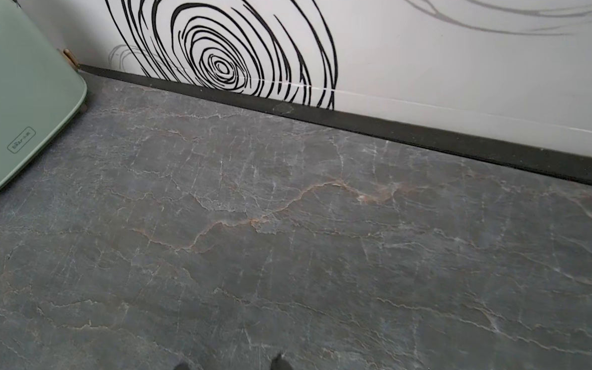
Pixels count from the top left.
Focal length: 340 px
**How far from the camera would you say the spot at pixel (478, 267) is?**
0.261 m

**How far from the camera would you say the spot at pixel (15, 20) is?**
0.341 m

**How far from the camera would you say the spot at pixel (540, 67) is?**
0.271 m

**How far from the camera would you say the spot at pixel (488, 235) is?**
0.271 m

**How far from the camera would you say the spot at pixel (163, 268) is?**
0.300 m

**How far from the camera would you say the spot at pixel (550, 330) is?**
0.237 m

